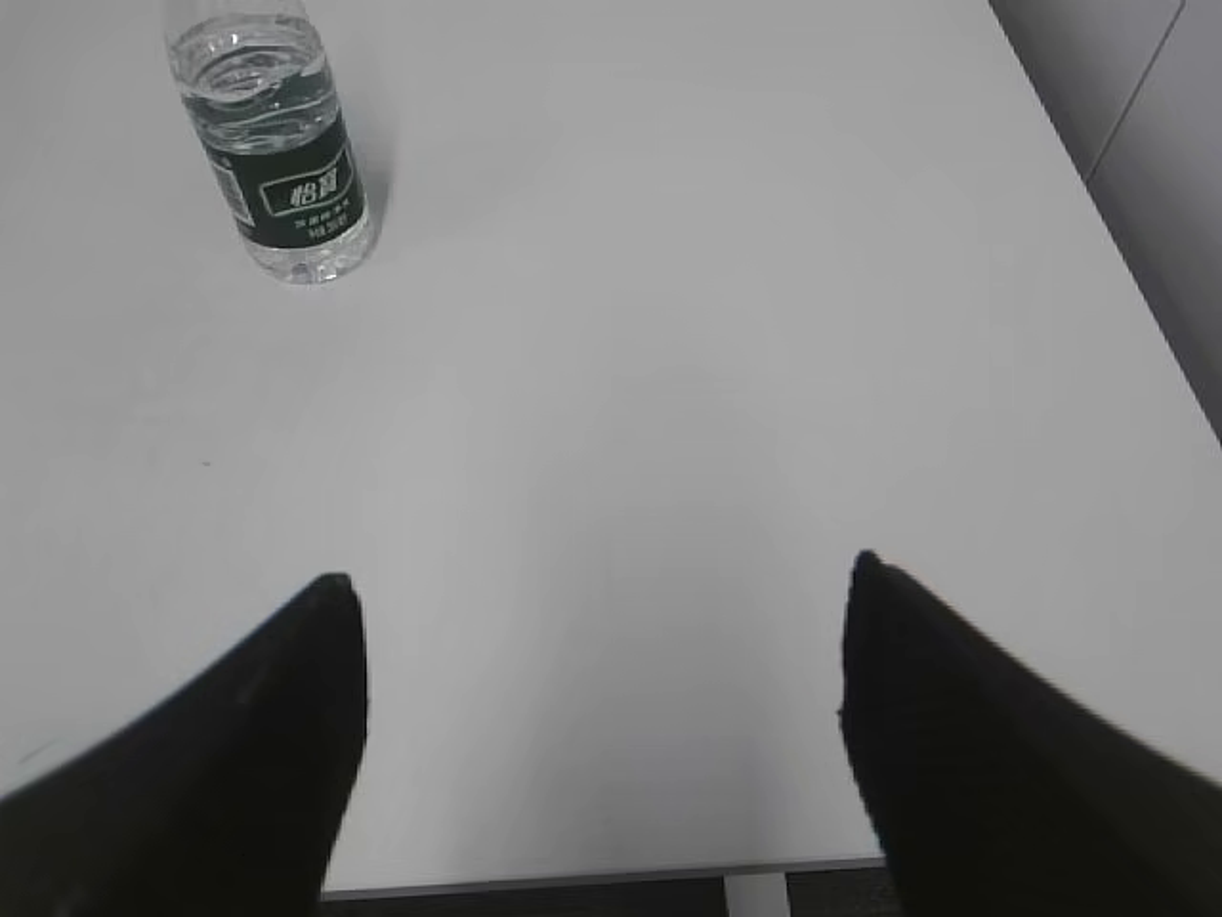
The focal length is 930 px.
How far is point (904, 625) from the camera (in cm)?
10.0
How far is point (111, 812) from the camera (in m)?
0.069
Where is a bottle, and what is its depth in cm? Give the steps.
Position in the image: (277, 151)
Edge pixels: (206, 152), (344, 112)
Apparent size = sqrt((344 - 206)^2 + (152 - 112)^2) = 144 px
Physical size: about 5.8 cm
Distance = focal length * physical size / apparent size = 930 * 5.8 / 144 = 37.5 cm
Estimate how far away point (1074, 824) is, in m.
0.068
